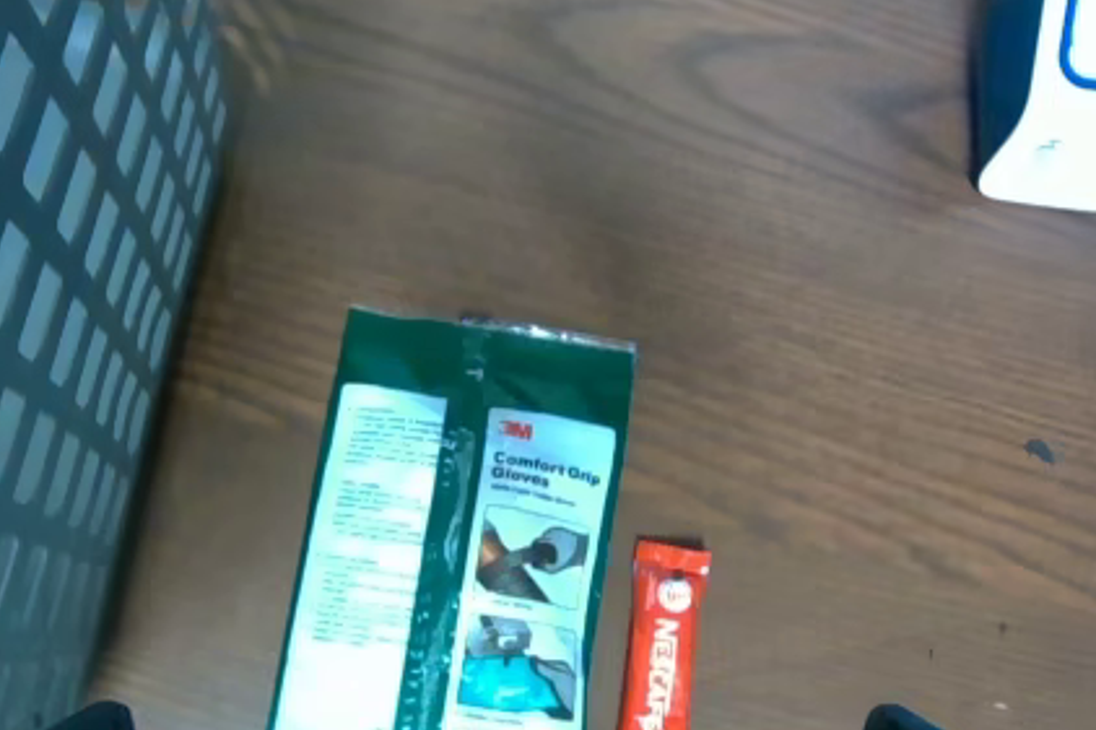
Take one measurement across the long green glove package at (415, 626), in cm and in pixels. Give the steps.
Physical span ≈ 12.9 cm
Opposite edges: (292, 612), (588, 646)
Span in pixels = sqrt((588 - 292)^2 + (646 - 612)^2) = 298 px
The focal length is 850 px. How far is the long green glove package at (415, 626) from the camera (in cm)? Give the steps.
Depth = focal length * physical span / span in pixels = 850 * 12.9 / 298 = 36.8 cm
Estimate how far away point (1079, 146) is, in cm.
40.4
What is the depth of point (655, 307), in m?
0.42
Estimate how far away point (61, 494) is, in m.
0.27
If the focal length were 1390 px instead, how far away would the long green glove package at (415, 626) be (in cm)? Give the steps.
Depth = focal length * physical span / span in pixels = 1390 * 12.9 / 298 = 60.2 cm
